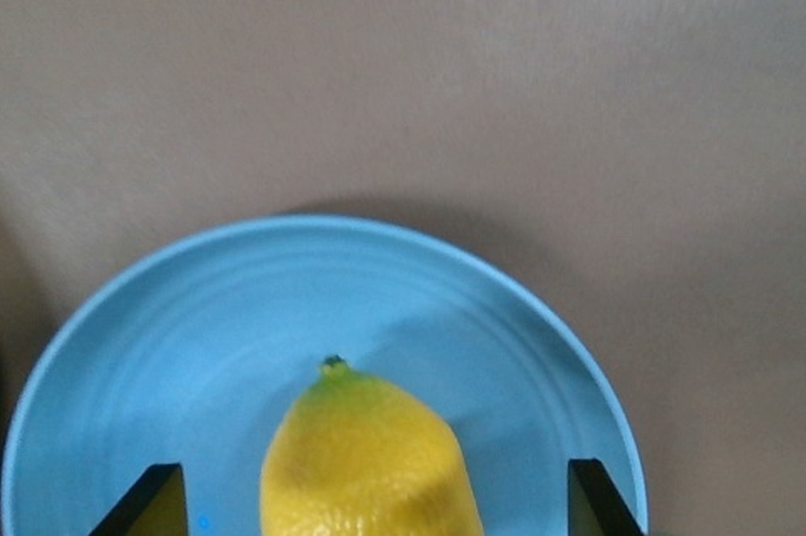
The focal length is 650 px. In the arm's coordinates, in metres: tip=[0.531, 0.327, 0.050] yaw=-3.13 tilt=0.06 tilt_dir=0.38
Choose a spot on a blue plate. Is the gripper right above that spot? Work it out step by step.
Blue plate: pixel (185, 364)
Where the gripper would land: (378, 469)
Error right in the image ≈ -0.065 m
Error up in the image ≈ 0.015 m
Image right, in the arm's axes = (cos(yaw), sin(yaw)) = (cos(-3.13), sin(-3.13)) = (-1.000, -0.012)
Image up, in the arm's axes = (-sin(yaw), cos(yaw)) = (0.012, -1.000)
Move = error right · image right + error up · image up = -0.065 · (-1.000, -0.012) + 0.015 · (0.012, -1.000) = (0.065, -0.014) m
Goal = tip + move = (0.531, 0.327) + (0.065, -0.014) = (0.596, 0.313) m
Distance to move = √(0.065² + (-0.014)²) = 0.066 m
Lined up (within 0.02 m)? 0.066 ≥ 0.02, so no
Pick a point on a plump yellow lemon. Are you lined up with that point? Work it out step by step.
Plump yellow lemon: pixel (371, 523)
Where the gripper would land: (378, 469)
Error right in the image ≈ -0.001 m
Error up in the image ≈ -0.007 m
Image right, in the arm's axes = (cos(yaw), sin(yaw)) = (cos(-3.13), sin(-3.13)) = (-1.000, -0.012)
Image up, in the arm's axes = (-sin(yaw), cos(yaw)) = (0.012, -1.000)
Move = error right · image right + error up · image up = -0.001 · (-1.000, -0.012) + (-0.007) · (0.012, -1.000) = (0.001, 0.007) m
Goal = tip + move = (0.531, 0.327) + (0.001, 0.007) = (0.532, 0.334) m
Distance to move = √(0.001² + 0.007²) = 0.007 m
Lined up (within 0.02 m)? 0.007 < 0.02, so yes
